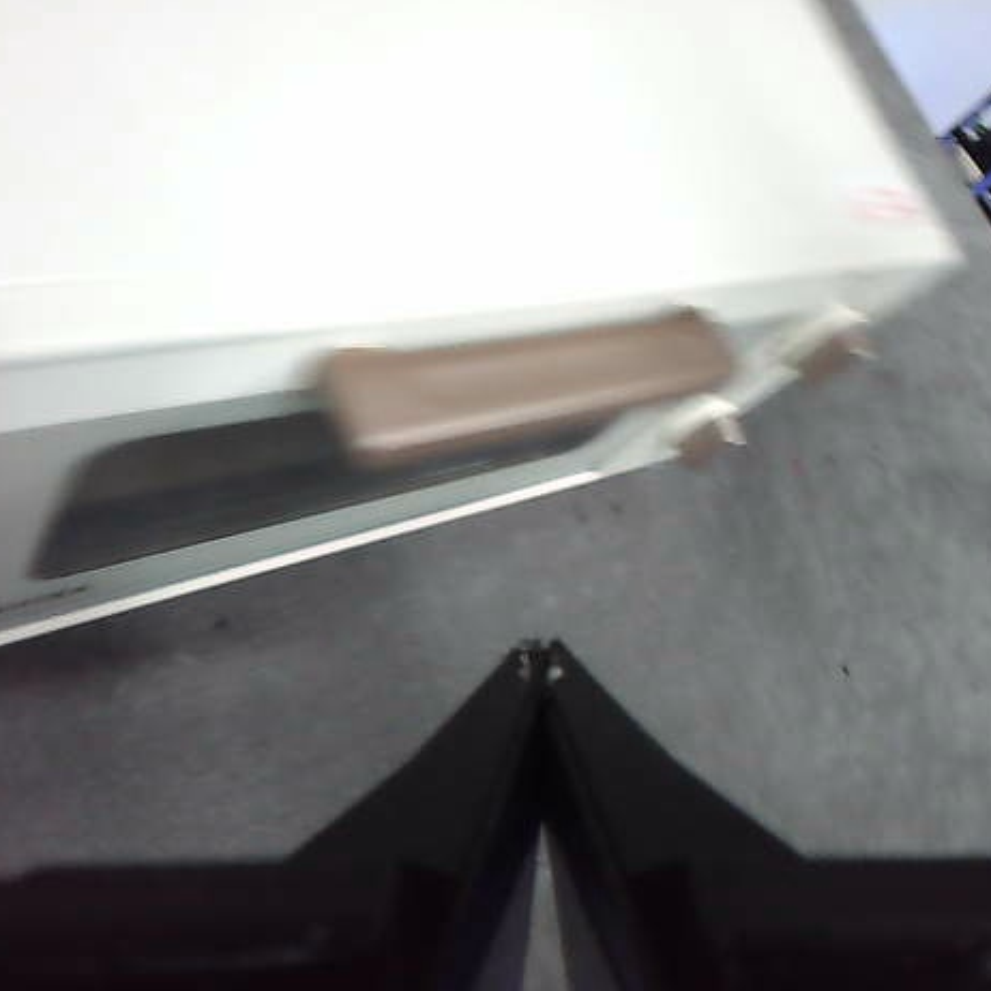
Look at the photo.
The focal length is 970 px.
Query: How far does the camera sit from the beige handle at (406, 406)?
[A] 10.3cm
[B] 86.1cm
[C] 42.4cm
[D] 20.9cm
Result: [D] 20.9cm
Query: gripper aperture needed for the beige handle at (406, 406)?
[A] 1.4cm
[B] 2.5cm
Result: [B] 2.5cm
